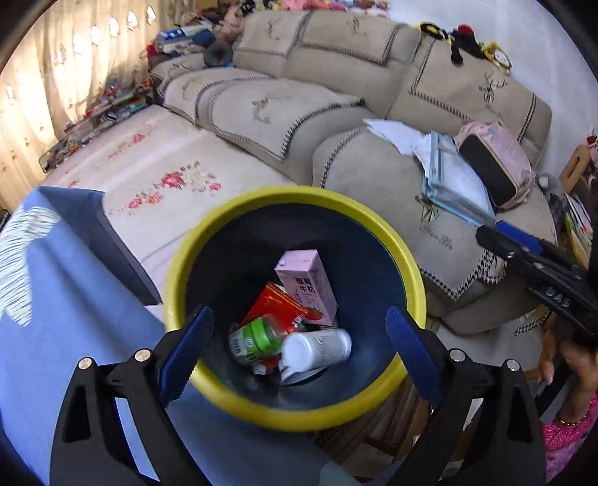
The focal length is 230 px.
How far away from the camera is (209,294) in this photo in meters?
0.225

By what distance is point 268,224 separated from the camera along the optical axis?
0.263m

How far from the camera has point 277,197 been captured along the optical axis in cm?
24.5

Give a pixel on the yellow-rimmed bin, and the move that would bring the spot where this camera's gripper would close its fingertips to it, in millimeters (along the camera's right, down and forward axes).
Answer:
(407, 262), offset (109, -19, 78)

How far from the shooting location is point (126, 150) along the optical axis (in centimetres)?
109.7

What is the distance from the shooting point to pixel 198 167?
3.246 feet

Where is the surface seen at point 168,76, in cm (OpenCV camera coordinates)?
(-96.9, -128.2, 116.7)

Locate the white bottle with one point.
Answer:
[317, 349]

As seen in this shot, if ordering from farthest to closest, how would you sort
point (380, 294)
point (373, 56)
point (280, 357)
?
point (373, 56)
point (280, 357)
point (380, 294)

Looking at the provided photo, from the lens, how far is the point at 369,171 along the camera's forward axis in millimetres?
658

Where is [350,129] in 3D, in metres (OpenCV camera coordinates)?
(0.208, -0.456, 0.800)

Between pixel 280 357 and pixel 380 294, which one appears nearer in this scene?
pixel 380 294

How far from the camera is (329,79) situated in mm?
1040

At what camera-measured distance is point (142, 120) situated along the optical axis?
52.79 inches

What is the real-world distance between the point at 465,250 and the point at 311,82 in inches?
47.46

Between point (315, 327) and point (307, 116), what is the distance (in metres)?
0.742

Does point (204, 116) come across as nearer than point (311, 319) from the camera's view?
No

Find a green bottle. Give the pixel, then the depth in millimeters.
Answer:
(254, 338), 276 millimeters

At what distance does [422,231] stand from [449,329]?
0.506 metres

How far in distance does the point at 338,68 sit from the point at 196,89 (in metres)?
0.831
